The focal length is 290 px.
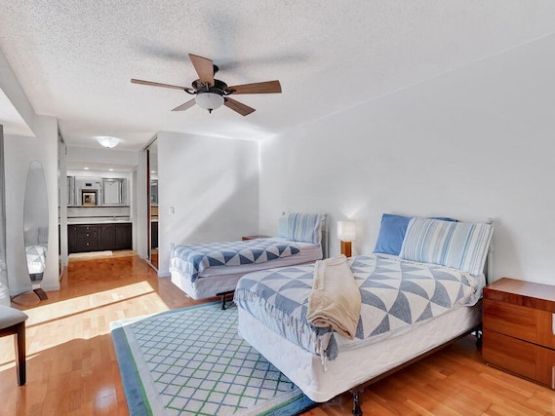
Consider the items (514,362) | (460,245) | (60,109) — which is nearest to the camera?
(514,362)

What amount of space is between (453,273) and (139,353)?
8.96 feet

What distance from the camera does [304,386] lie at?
170cm

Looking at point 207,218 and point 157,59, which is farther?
point 207,218

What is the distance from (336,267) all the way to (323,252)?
7.28 ft

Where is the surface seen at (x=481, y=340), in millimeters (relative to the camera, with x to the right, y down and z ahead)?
(1808, 1180, 2648)

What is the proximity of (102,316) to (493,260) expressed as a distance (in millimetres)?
4084

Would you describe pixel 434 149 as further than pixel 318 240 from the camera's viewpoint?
No

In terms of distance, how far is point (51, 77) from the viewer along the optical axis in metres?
2.85

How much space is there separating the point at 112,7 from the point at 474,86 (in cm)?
313

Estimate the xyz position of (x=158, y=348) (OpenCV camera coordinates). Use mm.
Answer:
(-1054, 1241, 2507)

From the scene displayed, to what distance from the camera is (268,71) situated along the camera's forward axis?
9.36 ft

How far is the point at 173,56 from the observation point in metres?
2.49

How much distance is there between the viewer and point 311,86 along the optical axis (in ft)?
10.7

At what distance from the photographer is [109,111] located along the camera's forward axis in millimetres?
3925

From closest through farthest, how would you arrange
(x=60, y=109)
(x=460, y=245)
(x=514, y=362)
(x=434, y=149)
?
(x=514, y=362) < (x=460, y=245) < (x=434, y=149) < (x=60, y=109)

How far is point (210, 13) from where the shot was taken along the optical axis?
1958mm

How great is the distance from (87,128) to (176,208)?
2.00 m

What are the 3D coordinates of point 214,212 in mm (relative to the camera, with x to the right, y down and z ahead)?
(-1229, 94, 5518)

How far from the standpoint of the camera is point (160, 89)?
3.22 meters

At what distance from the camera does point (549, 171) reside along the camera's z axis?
7.92 feet

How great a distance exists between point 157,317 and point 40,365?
44.5 inches
